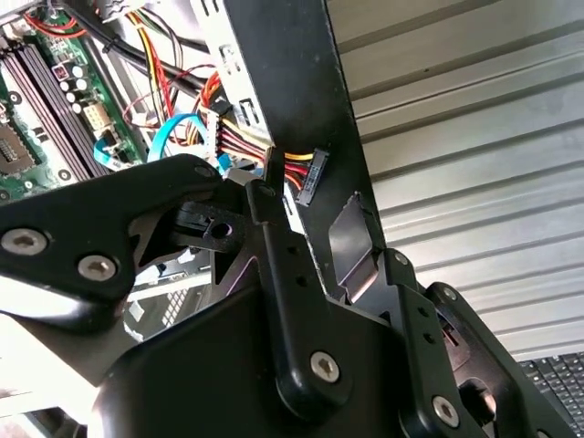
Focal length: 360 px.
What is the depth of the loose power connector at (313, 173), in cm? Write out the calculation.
Real span ≈ 2.4 cm
Edges: (302, 204), (323, 150)
Span in the image = √((323 - 302)² + (204 - 150)²) = 58 px
Depth = focal length × real span / span in the image = 360 × 2.4 / 58 = 14.9 cm
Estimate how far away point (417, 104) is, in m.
0.309
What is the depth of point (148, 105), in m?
0.313
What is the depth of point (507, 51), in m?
0.286
